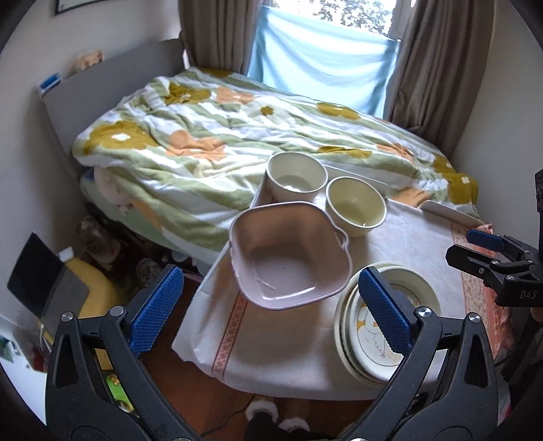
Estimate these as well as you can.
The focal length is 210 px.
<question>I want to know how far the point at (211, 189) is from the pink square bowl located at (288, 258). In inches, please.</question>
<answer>13.8 in</answer>
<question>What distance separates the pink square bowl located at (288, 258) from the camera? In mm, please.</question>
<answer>318 mm</answer>
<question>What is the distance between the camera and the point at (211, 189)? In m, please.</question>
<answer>0.579 m</answer>
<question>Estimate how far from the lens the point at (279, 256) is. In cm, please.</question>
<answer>31.8 cm</answer>
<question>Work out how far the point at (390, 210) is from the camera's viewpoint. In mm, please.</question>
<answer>407 mm</answer>
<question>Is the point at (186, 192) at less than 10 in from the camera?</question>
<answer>No</answer>
